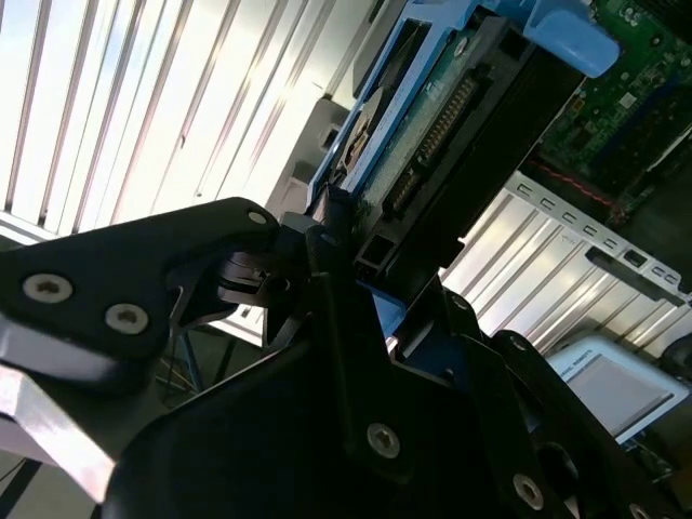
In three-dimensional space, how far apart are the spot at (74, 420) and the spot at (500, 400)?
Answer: 7.9 cm
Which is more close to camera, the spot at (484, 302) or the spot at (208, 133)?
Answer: the spot at (208, 133)
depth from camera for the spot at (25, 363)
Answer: 6.5 cm
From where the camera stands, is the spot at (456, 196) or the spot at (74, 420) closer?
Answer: the spot at (74, 420)
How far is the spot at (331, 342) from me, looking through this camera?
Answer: 8.3 cm
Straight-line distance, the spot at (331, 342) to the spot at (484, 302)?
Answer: 53.2 cm
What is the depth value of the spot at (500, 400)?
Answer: 9.1 cm
